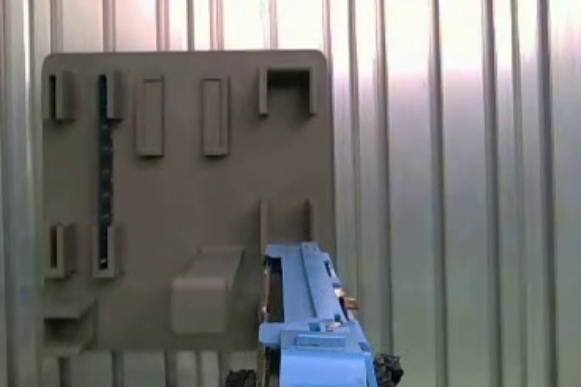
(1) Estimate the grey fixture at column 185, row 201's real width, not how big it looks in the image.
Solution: 21.0 cm.
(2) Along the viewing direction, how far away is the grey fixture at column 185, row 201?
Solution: 44.8 cm.
